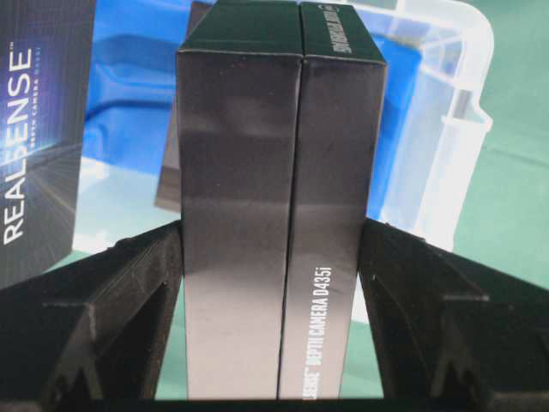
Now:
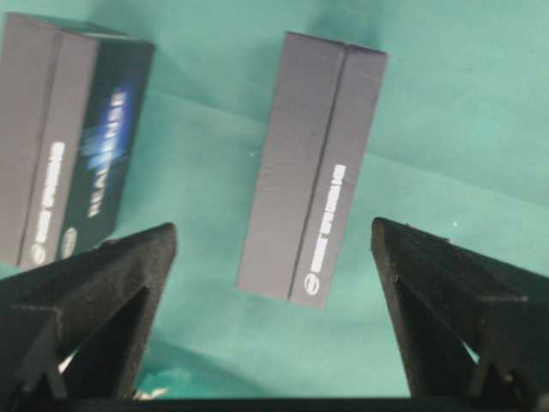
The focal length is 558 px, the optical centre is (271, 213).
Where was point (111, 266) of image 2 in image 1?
on the gripper
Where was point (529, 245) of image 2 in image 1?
out of view
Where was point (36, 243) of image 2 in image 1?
out of view
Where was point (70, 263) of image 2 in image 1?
on the gripper
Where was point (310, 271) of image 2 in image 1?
out of view
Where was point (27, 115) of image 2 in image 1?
hidden
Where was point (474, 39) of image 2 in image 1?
hidden
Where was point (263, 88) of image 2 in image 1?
hidden
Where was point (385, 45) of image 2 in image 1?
hidden
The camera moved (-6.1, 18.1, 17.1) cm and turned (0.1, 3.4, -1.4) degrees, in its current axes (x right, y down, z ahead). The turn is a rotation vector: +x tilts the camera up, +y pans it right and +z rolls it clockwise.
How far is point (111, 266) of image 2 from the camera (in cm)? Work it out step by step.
In image 1: it moves with the camera, so can't triangulate
Depth ≈ 11.6 cm
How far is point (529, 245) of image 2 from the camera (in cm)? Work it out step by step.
In image 1: out of view, so can't triangulate
Depth ≈ 37.7 cm
